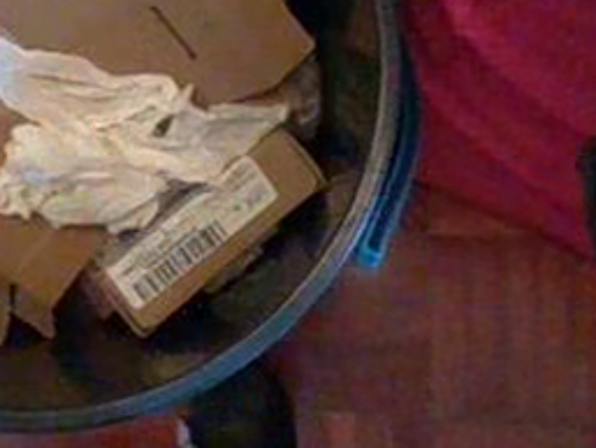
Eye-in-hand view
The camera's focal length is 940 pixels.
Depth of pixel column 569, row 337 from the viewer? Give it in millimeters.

roughly 638 millimeters

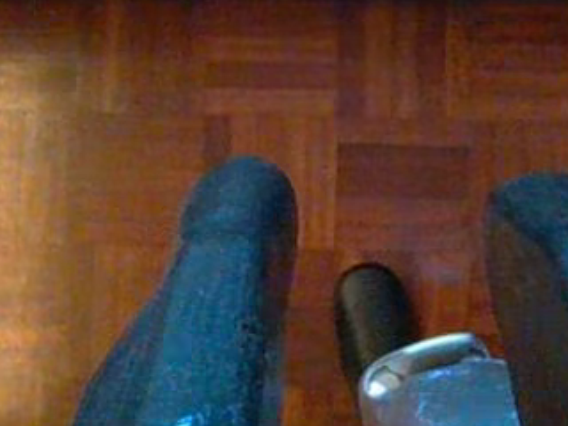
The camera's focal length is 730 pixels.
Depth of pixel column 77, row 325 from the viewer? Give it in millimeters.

roughly 686 millimeters

